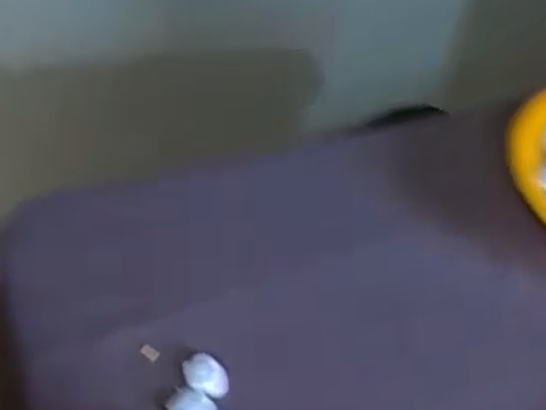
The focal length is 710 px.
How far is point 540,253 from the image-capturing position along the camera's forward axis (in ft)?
1.520

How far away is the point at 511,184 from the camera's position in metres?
0.504

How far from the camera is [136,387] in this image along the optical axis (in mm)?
381

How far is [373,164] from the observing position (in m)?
0.511

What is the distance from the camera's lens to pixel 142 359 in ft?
1.300

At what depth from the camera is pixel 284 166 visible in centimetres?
46.7
